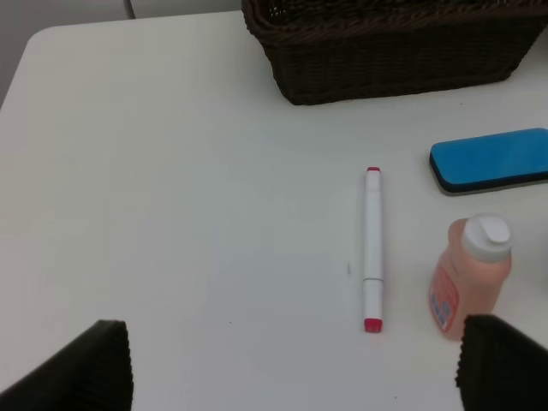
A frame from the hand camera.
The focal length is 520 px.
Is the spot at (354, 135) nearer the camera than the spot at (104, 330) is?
No

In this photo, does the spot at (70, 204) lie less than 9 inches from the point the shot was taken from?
No

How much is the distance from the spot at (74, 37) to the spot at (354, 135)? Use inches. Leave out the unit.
14.6

